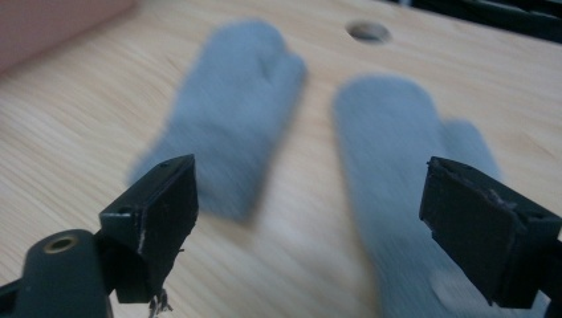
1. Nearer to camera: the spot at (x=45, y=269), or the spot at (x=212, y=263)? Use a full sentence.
Of the spot at (x=45, y=269) and the spot at (x=212, y=263), the camera is closer to the spot at (x=45, y=269).
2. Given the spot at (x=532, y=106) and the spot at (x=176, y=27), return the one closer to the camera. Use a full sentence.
Between the spot at (x=532, y=106) and the spot at (x=176, y=27), the one closer to the camera is the spot at (x=532, y=106).
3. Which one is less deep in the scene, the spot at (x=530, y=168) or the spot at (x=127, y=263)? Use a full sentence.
Measured from the camera, the closer of the spot at (x=530, y=168) and the spot at (x=127, y=263) is the spot at (x=127, y=263).
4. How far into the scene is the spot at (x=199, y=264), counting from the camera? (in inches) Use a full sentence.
In camera coordinates, the spot at (x=199, y=264) has a depth of 6.8 in.
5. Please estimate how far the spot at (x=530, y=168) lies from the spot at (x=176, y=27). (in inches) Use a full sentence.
The spot at (x=530, y=168) and the spot at (x=176, y=27) sit about 14.9 in from each other.
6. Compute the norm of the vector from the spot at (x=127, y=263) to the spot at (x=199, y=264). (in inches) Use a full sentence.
The spot at (x=127, y=263) and the spot at (x=199, y=264) are 4.6 in apart.
